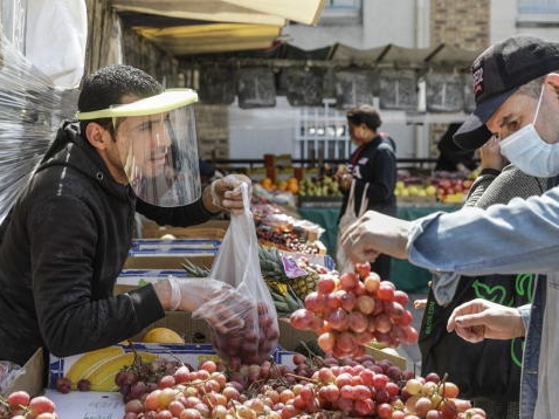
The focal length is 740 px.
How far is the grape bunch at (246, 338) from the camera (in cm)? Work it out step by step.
Edges: (211, 333), (279, 333)
Actual size: about 23.8 cm
Size in pixels = 279 - 211 = 68 px
Distance = focal length * actual size / size in pixels = 740 * 23.8 / 68 = 259.0 cm
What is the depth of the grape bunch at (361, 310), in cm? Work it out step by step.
Edges: (289, 317), (412, 316)
Actual size: about 31.1 cm
Size in pixels = sqrt((412 - 289)^2 + (317 - 316)^2) = 123 px
Distance = focal length * actual size / size in pixels = 740 * 31.1 / 123 = 187.1 cm
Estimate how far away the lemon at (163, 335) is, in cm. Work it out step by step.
Edges: (143, 339), (184, 340)
Actual size: about 15.9 cm
Size in pixels = sqrt((184 - 143)^2 + (340 - 339)^2) = 41 px
Distance = focal length * actual size / size in pixels = 740 * 15.9 / 41 = 287.0 cm
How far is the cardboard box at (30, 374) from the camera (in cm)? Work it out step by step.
Edges: (41, 348), (13, 392)
Actual size: about 16.9 cm
Size in pixels = sqrt((41 - 13)^2 + (392 - 348)^2) = 52 px
Distance = focal length * actual size / size in pixels = 740 * 16.9 / 52 = 240.5 cm
